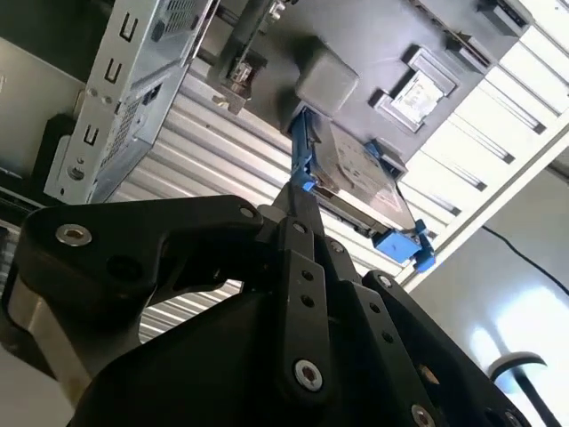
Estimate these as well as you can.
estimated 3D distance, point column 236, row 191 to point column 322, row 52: 22.7 cm
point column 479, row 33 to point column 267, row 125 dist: 20.9 cm
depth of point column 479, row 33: 30.7 cm
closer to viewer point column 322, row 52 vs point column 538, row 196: Point column 322, row 52
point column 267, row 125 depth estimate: 35.8 cm
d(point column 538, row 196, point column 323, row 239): 81.3 cm
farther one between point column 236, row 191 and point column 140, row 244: Point column 236, row 191
